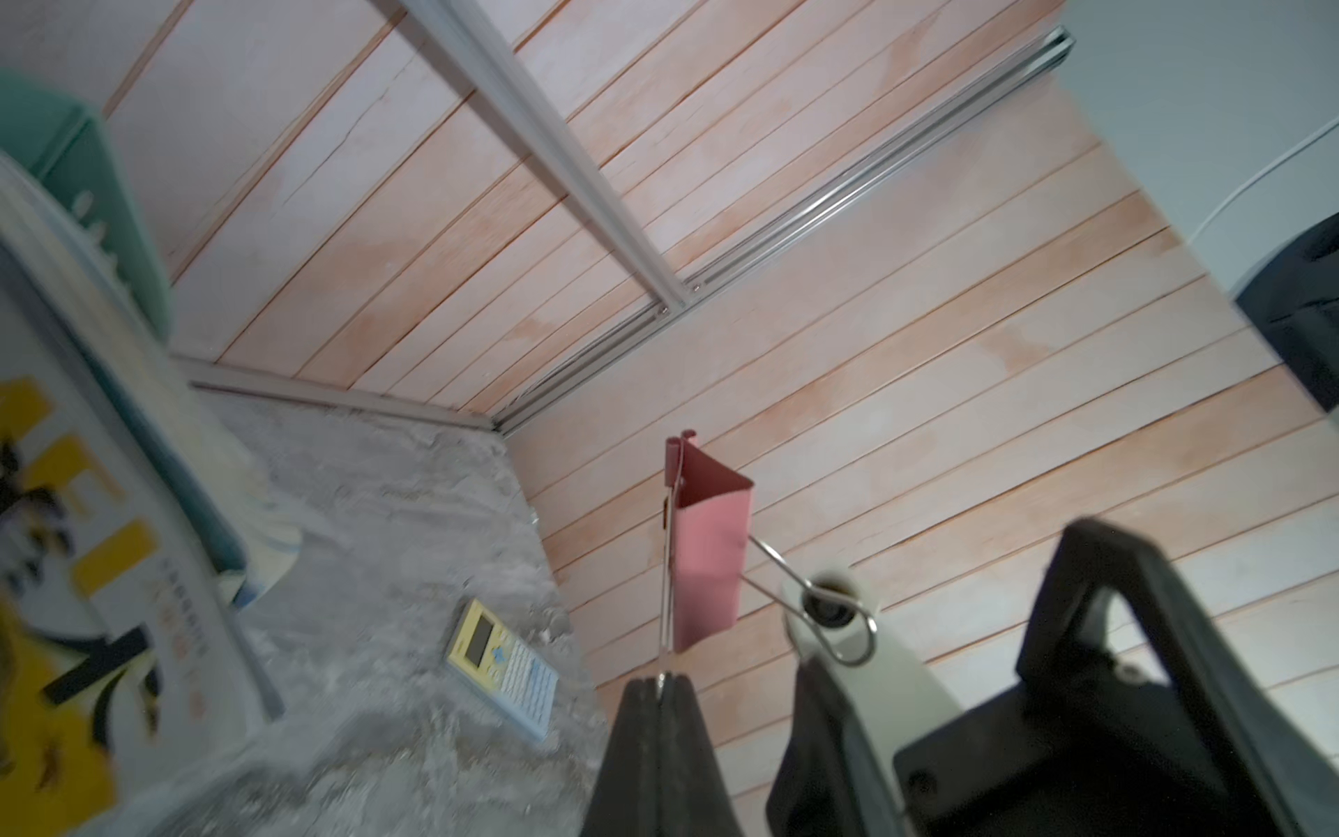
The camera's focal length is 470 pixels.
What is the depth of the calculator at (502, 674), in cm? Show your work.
True size: about 7.8 cm
Edges: (483, 696), (528, 646)
Apparent size = sqrt((528 - 483)^2 + (696 - 646)^2) = 67 px
Distance from the camera = focal length * true size / apparent size = 470 * 7.8 / 67 = 54.7 cm
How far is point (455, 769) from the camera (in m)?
0.46
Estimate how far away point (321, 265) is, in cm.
42.0
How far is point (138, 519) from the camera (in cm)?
14.2
